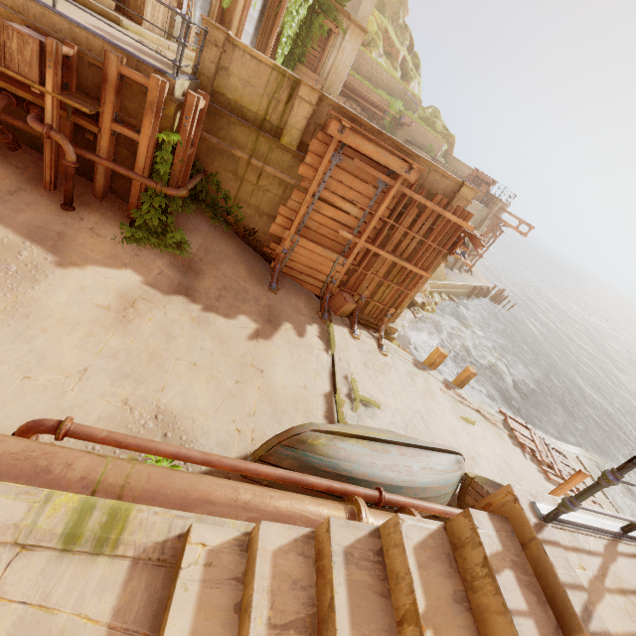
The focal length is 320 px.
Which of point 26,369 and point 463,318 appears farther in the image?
point 463,318

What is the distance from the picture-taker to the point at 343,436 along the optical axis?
17.4 ft

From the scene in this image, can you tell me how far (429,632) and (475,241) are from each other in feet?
33.9

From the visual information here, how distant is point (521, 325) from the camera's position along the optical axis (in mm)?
37438

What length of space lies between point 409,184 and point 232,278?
5.76 m

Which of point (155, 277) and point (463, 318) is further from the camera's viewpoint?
point (463, 318)

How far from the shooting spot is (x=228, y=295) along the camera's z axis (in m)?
7.93

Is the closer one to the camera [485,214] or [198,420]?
[198,420]

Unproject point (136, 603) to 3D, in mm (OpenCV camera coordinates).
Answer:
(-1215, 1914, 2131)

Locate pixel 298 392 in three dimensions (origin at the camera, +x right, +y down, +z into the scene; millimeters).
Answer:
(-426, 1629, 6996)

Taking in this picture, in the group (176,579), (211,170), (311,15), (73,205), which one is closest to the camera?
(176,579)

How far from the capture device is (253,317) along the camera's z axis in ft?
25.9

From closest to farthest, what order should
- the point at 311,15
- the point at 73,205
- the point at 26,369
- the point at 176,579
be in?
the point at 176,579 < the point at 26,369 < the point at 73,205 < the point at 311,15

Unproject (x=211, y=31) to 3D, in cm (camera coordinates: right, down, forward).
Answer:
(-237, -636, 705)

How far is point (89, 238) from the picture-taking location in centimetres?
641

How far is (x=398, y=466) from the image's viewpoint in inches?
219

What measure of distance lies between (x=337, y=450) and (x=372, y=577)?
282 centimetres

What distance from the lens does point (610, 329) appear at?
7631cm

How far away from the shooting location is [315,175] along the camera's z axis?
8586 millimetres

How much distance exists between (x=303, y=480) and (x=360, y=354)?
19.2 feet

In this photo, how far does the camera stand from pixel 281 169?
28.8 feet

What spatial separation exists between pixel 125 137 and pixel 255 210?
359 cm

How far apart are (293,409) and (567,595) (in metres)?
4.93
